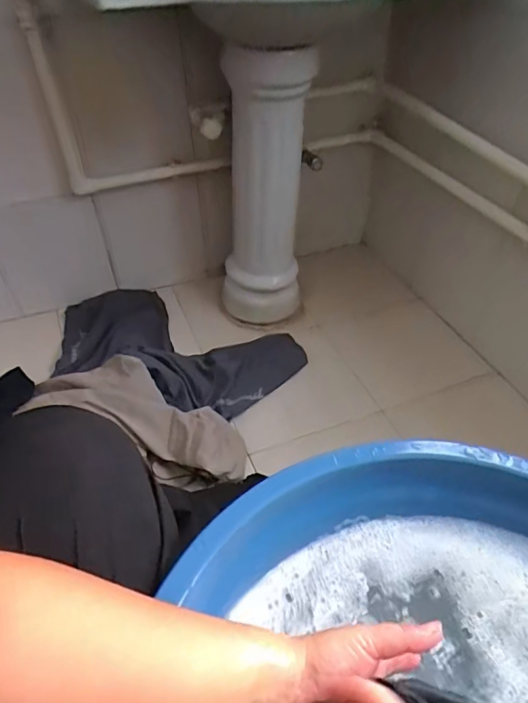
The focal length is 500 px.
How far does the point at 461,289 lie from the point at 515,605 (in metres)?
1.001

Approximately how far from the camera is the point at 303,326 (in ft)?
4.299

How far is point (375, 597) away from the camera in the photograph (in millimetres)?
446

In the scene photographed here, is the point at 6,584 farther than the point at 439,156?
No

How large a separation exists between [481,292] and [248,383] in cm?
67.6

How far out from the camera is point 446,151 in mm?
1376

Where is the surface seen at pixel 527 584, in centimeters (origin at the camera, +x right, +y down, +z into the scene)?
(23.6, 21.0, 44.6)

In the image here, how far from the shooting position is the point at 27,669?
0.255 meters

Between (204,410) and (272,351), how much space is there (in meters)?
0.282

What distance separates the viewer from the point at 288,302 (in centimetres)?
127.2

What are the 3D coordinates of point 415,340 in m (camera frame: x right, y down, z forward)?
(0.411, -0.029, 1.345)

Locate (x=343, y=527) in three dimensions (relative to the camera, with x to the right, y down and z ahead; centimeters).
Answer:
(7.8, 17.1, 48.4)

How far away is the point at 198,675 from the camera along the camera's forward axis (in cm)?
29.3

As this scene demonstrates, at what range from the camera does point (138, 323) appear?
1377mm

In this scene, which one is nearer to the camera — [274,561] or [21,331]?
[274,561]

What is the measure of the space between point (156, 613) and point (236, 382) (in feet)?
2.523

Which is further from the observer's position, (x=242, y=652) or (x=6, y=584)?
(x=242, y=652)

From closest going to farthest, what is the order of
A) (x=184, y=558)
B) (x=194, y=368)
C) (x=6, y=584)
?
(x=6, y=584), (x=184, y=558), (x=194, y=368)

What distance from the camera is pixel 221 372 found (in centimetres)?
111.5

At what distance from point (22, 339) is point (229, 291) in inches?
21.42

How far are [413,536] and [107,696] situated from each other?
0.315 meters

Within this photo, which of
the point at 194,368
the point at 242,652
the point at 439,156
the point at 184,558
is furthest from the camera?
the point at 439,156

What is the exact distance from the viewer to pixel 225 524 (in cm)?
41.9
